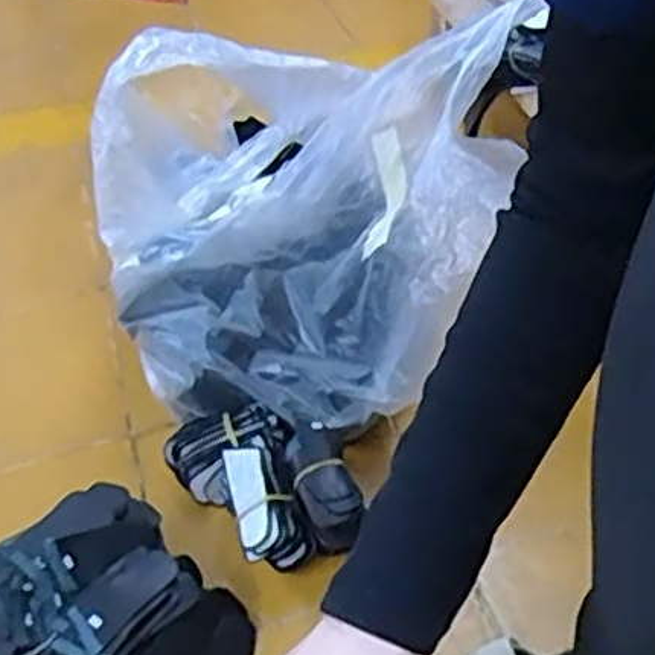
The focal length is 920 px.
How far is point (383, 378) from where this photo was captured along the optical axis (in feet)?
2.22

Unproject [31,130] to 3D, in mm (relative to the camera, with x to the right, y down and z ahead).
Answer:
(-345, -230, 1086)

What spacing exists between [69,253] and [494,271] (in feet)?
1.95

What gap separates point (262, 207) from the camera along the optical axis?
69.8cm

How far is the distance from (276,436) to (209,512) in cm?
7.4

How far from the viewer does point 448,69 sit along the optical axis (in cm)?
64.9

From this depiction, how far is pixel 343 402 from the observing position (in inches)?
27.29

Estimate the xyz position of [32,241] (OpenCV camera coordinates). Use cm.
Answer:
(-29.8, -8.8, 94.9)

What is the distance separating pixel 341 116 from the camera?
669mm

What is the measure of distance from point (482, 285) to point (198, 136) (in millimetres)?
541

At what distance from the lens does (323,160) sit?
2.220ft

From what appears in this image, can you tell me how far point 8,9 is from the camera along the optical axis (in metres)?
1.40

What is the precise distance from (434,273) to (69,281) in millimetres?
424

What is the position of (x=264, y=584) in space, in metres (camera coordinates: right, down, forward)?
(-0.042, 0.172, 0.634)

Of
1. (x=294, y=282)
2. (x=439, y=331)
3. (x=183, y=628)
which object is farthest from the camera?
(x=294, y=282)

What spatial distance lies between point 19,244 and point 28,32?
0.53m

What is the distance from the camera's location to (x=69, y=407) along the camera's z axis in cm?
78.2

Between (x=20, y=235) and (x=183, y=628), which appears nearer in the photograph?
(x=183, y=628)

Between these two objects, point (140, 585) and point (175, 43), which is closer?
point (140, 585)

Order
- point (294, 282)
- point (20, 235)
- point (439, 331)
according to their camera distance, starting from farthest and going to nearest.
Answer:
1. point (20, 235)
2. point (294, 282)
3. point (439, 331)

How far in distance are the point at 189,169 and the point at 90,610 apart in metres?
0.45

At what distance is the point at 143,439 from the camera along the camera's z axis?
73.9 centimetres
